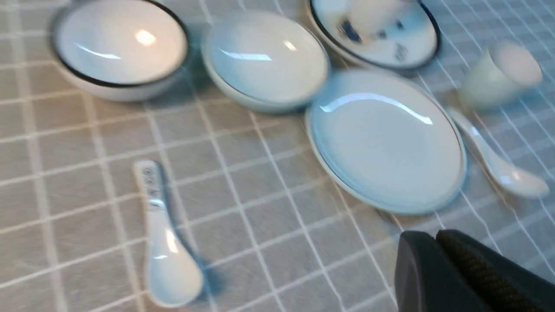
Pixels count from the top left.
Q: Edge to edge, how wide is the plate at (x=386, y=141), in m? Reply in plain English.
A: It measures about 0.173 m.
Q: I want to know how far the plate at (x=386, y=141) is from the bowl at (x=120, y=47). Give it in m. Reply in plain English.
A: They're about 0.284 m apart.
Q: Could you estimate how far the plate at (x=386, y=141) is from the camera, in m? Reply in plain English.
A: I'd say 0.424 m.
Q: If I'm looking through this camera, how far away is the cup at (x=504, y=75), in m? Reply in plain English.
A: It's about 0.430 m away.
